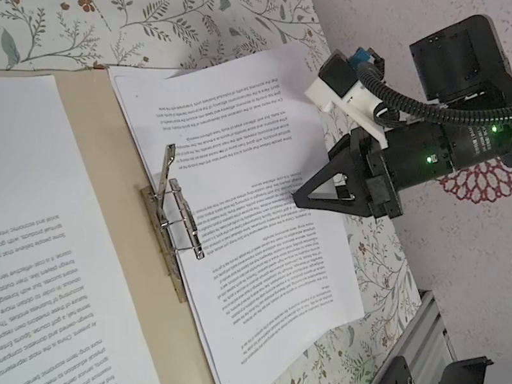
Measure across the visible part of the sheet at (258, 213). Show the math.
True size ≈ 31.8 cm
Opposite edges: (209, 68), (305, 349)
Size in the image = √((305 - 209)² + (349 - 68)²) = 297 px
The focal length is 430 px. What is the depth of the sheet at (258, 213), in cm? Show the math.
Distance = focal length × true size / size in the image = 430 × 31.8 / 297 = 46.0 cm
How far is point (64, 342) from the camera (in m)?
0.29
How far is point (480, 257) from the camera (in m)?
0.76
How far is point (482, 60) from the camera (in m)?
0.37
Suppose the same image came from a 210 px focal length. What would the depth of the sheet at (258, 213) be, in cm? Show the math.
Distance = focal length × true size / size in the image = 210 × 31.8 / 297 = 22.5 cm
